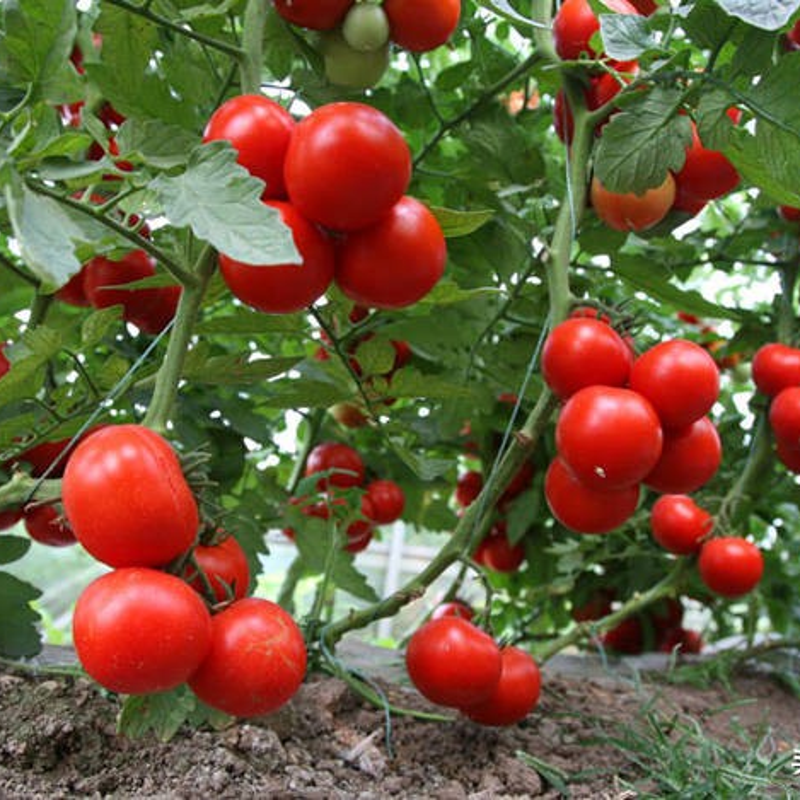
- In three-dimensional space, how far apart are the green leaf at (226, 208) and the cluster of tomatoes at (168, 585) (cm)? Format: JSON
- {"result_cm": 20.8}
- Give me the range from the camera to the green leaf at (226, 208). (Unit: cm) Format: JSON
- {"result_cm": 78.5}
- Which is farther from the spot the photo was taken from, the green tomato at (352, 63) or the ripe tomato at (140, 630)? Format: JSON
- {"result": "green tomato"}
